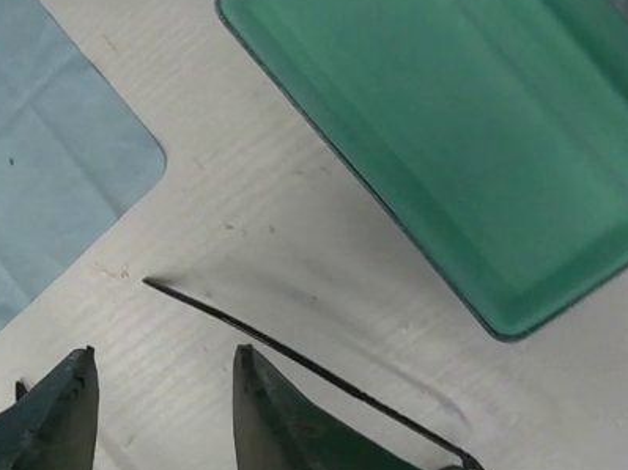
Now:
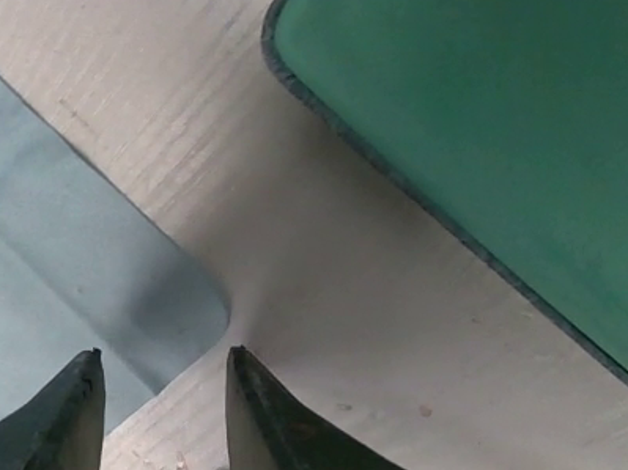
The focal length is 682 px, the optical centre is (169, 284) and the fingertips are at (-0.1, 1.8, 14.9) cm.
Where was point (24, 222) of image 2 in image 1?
[56, 108]
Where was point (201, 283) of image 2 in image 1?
[153, 144]
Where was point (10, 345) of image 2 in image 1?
[29, 189]
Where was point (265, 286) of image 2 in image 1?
[188, 147]
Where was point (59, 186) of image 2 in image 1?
[80, 87]
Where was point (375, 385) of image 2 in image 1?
[246, 212]
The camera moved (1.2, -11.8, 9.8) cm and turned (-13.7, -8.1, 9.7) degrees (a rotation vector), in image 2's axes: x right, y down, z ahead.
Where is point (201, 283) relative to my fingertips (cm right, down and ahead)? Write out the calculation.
Same point in image 1: (153, 144)
Lens distortion: small
Without the rotation = (153, 144) rotated by (13.7, 8.1, -9.7) degrees = (212, -42)
Disparity in y = -42 - 283 = -325 px
Pixels from centre = -42 - 284 = -326 px
Depth = (focal length * move down - pixels from centre * move ahead) / disparity = (682 * (-11.8) - (-326) * 9.8) / (-325) = (-8047.6 - (-3194.8)) / (-325) = -4852.8 / (-325) = 14.9 cm
Right of the camera = (x - centre x) * depth / focal length = (201 - 169) * 14.9 / 682 = 0.7 cm
Down from the camera = (y - centre y) * depth / focal length = (283 - 284) * 14.9 / 682 = 0.0 cm
From the fingertips = (right, down, depth) - fingertips = (0.7, 0.0, 14.9) - (-0.1, 1.8, 14.9) = (0.8, -1.8, 0.0) cm
If I closed now, would that point be between the fingertips? maybe
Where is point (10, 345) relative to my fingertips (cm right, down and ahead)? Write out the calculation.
Same point in image 1: (29, 189)
Lens distortion: small
Without the rotation = (29, 189) rotated by (13.7, 8.1, -9.7) degrees = (93, 37)
Disparity in y = 37 - 345 = -308 px
Pixels from centre = 37 - 284 = -247 px
Depth = (focal length * move down - pixels from centre * move ahead) / disparity = (682 * (-11.8) - (-247) * 9.8) / (-308) = (-8047.6 - (-2420.6)) / (-308) = -5627 / (-308) = 18.3 cm
Right of the camera = (x - centre x) * depth / focal length = (10 - 169) * 18.3 / 682 = -4.3 cm
Down from the camera = (y - centre y) * depth / focal length = (345 - 284) * 18.3 / 682 = 1.6 cm
From the fingertips = (right, down, depth) - fingertips = (-4.3, 1.6, 18.3) - (-0.1, 1.8, 14.9) = (-4.2, -0.2, 3.4) cm
If I closed now, would that point be between the fingertips? no
